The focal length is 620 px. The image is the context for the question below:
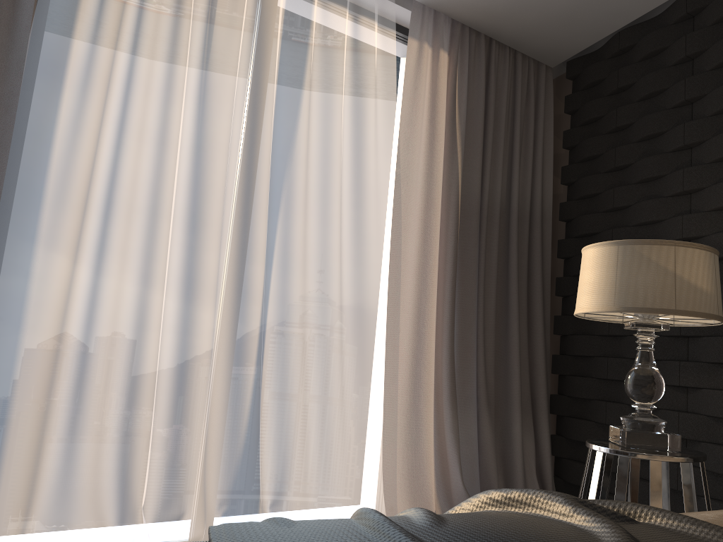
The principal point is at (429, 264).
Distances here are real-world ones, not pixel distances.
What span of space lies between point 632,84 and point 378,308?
1610 millimetres

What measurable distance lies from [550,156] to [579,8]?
2.61ft

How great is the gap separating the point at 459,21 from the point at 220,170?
149 centimetres

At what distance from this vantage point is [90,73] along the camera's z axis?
2.10m

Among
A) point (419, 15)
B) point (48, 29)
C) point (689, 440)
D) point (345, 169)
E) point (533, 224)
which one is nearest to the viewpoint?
point (48, 29)

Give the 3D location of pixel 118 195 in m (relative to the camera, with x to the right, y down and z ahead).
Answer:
(-1.06, -0.24, 2.13)

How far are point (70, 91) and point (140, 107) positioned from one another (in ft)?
0.72

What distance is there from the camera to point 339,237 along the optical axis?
2.65 meters

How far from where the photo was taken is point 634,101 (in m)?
2.93

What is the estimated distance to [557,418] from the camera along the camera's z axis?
3139 millimetres

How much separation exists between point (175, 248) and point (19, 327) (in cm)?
56

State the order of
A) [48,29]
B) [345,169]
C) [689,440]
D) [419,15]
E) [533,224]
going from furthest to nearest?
[533,224] → [419,15] → [345,169] → [689,440] → [48,29]

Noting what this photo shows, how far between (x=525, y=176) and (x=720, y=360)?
1424mm

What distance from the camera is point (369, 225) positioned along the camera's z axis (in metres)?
2.74

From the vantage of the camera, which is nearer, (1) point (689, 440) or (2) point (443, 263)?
(1) point (689, 440)

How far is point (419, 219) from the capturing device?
2896mm

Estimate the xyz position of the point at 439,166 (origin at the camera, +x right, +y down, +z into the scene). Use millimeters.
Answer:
(46, -461, 2924)

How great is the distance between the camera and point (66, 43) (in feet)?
6.85

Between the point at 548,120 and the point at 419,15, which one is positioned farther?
the point at 548,120

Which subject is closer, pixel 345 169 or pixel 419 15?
pixel 345 169

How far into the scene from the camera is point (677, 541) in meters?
0.76

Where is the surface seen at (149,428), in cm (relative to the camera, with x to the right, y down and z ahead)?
(-95, 56, 211)

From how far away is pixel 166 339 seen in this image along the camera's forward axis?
2.26 meters
